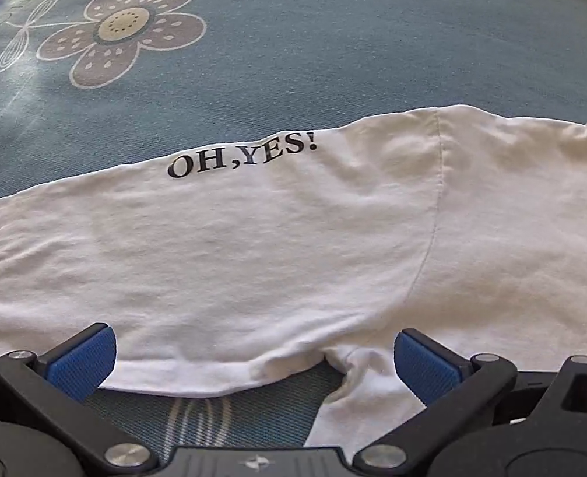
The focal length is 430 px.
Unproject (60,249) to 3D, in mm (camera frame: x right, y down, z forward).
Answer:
(-135, 7, 227)

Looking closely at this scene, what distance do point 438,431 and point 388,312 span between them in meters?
0.132

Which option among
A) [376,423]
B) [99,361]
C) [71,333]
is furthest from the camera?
[71,333]

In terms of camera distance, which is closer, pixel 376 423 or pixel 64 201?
pixel 376 423

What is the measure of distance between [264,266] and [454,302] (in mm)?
95

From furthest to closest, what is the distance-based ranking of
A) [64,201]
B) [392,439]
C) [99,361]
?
1. [64,201]
2. [99,361]
3. [392,439]

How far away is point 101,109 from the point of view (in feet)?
0.952

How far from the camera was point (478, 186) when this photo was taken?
232 mm

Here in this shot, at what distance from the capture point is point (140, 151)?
263mm

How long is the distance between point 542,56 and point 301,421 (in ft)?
1.074

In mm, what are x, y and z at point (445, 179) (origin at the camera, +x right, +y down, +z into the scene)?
(86, -32, 233)

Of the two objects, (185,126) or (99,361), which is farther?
(185,126)

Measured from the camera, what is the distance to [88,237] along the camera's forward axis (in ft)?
0.755

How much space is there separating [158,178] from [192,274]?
2.71 inches

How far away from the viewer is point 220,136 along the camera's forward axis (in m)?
0.264

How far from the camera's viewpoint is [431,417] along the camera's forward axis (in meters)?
0.070

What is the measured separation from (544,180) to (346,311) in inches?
6.04

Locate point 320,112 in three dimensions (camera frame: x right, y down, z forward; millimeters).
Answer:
(18, -79, 268)

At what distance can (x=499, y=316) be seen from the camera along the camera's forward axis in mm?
197

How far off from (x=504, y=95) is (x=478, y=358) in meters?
0.240

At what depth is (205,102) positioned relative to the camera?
0.926 ft

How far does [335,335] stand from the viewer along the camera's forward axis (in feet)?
0.623

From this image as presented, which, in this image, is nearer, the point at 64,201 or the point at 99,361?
the point at 99,361
